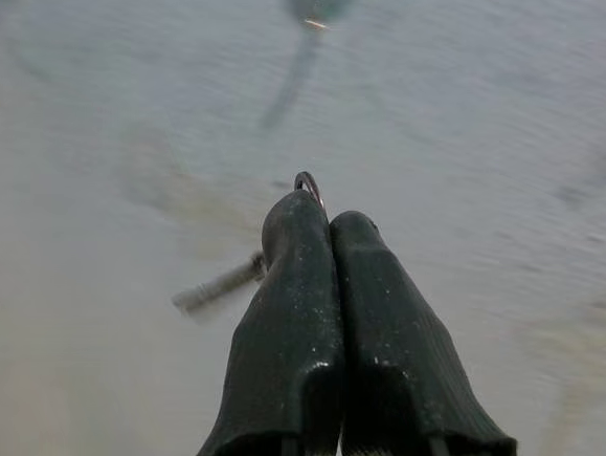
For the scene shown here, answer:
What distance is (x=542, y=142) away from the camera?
0.184 m

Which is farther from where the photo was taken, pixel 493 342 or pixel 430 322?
pixel 493 342

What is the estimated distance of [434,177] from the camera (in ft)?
0.671

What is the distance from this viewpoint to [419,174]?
0.207 m

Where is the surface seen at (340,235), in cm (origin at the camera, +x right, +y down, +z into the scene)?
(0.8, 0.1, 8.6)

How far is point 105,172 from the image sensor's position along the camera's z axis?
27.9 cm

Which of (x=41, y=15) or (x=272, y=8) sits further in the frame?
(x=41, y=15)

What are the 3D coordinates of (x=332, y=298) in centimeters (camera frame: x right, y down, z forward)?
(0.5, 1.1, 6.7)

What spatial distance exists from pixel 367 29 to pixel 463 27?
0.041m

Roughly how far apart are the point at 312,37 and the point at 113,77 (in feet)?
0.421

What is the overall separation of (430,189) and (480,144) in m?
0.030

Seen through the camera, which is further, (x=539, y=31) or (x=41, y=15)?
(x=41, y=15)

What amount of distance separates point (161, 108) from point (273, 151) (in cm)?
7.5

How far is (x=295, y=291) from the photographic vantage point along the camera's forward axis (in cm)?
6.5

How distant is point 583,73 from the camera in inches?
6.72

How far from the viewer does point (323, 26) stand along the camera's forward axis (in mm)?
199

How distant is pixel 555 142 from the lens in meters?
0.183
